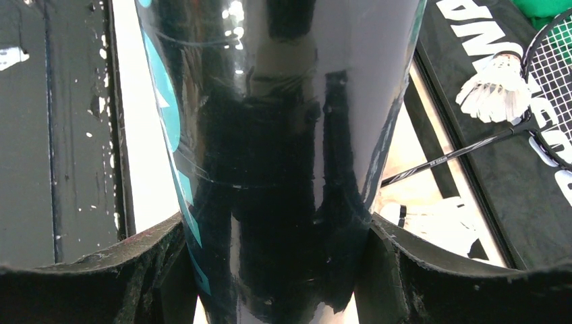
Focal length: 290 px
distance between point (251, 135) and the shuttlecock at (496, 88):
34.1 cm
front-most of the shuttlecock at (496, 88), point (336, 135):
Point (336, 135)
viewer distance to point (493, 42):
33.9 cm
depth of point (251, 135):
6.3 cm
farther object (point (294, 165) | point (245, 298)):
Point (245, 298)
which farther point (411, 219) vs point (329, 187):
Point (411, 219)
